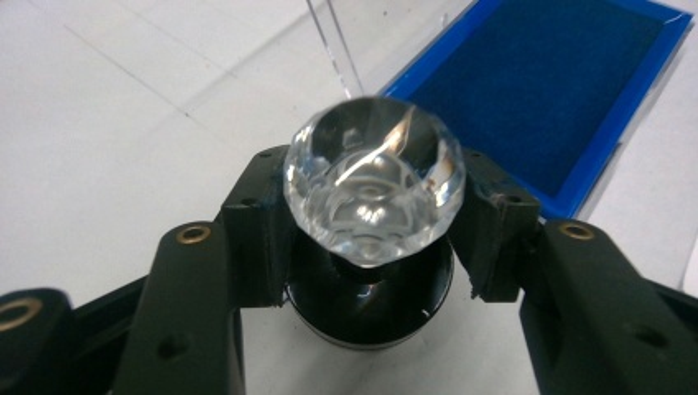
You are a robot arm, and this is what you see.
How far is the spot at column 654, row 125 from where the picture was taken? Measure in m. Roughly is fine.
0.15 m
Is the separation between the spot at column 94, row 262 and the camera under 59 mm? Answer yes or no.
no
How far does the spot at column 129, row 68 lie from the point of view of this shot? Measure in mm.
177 mm
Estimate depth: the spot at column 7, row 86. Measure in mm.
173 mm
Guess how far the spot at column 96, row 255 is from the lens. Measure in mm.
131 mm
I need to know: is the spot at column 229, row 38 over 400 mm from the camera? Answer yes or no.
no
